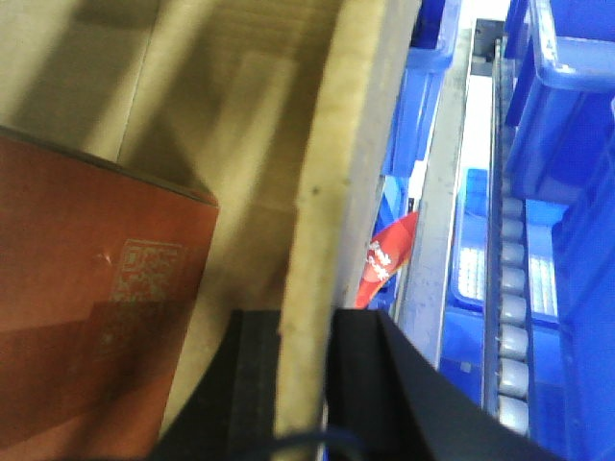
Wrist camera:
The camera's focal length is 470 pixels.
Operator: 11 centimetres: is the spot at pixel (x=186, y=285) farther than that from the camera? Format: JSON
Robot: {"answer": true}
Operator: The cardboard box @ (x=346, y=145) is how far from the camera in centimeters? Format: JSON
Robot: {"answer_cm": 7.8}
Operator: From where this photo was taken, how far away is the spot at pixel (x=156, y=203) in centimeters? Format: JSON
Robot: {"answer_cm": 20.0}
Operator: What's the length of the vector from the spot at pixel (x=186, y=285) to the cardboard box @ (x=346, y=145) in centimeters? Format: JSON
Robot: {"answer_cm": 17.9}
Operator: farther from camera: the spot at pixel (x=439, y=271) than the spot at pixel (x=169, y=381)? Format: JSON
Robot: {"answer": true}
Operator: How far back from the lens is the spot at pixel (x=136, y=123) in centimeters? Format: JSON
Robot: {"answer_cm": 27.6}
